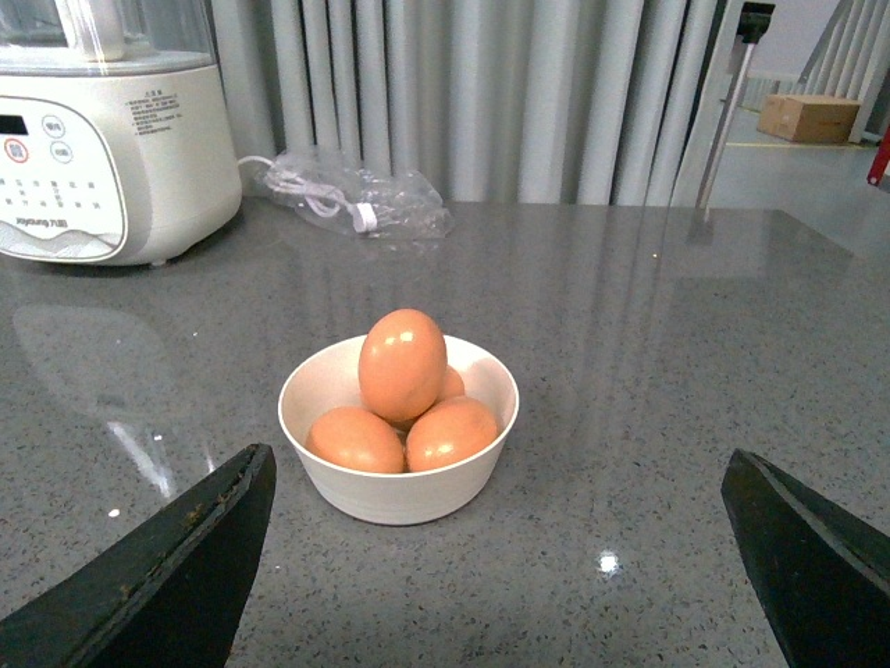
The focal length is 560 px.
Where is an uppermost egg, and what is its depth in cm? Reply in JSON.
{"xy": [403, 358], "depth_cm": 26.2}
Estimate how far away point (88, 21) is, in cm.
42.3
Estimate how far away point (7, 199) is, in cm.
44.7
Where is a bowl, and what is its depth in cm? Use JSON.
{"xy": [323, 383], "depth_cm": 30.1}
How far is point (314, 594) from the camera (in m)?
0.232
